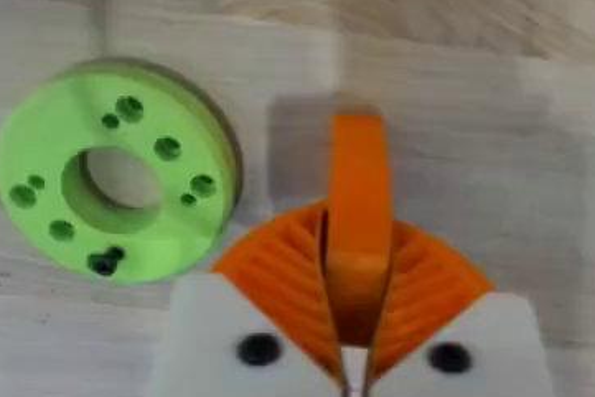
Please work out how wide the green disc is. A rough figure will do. about 84 mm
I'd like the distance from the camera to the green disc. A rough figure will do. about 213 mm
